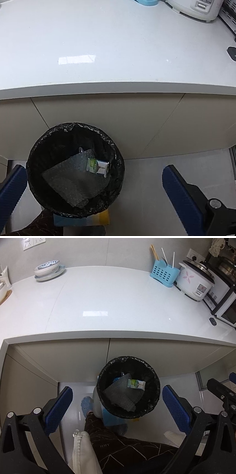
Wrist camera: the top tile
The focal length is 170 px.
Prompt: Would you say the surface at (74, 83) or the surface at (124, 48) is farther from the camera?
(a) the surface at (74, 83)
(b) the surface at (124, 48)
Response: (b) the surface at (124, 48)

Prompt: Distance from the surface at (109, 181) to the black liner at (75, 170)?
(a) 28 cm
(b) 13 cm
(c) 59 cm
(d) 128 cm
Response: (b) 13 cm

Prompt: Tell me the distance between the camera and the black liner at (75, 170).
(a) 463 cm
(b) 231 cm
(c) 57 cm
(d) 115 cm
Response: (c) 57 cm

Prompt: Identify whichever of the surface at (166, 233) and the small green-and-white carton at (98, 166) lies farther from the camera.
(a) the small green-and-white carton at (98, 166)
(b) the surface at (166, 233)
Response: (b) the surface at (166, 233)

